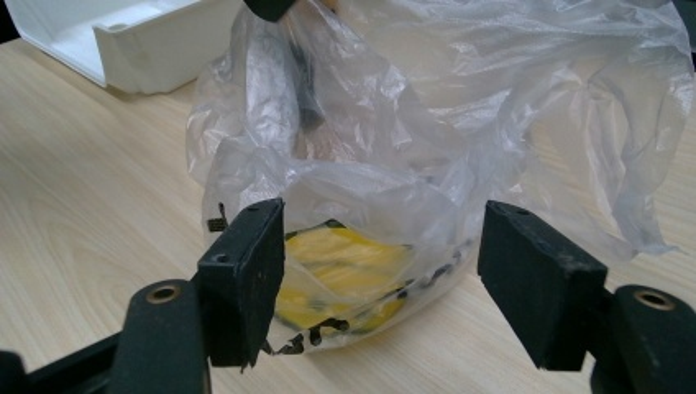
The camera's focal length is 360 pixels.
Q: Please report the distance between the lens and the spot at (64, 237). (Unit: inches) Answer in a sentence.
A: The distance between the lens and the spot at (64, 237) is 10.5 inches.
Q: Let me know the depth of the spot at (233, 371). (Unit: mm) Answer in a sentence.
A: The camera sees the spot at (233, 371) at a depth of 198 millimetres.
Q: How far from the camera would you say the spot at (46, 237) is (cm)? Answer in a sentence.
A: Measured from the camera, the spot at (46, 237) is 26.7 centimetres away.
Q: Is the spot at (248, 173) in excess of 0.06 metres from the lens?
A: yes
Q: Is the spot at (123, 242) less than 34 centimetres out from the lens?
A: yes
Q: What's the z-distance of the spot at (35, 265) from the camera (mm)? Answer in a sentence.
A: The spot at (35, 265) lies at roughly 250 millimetres from the camera.
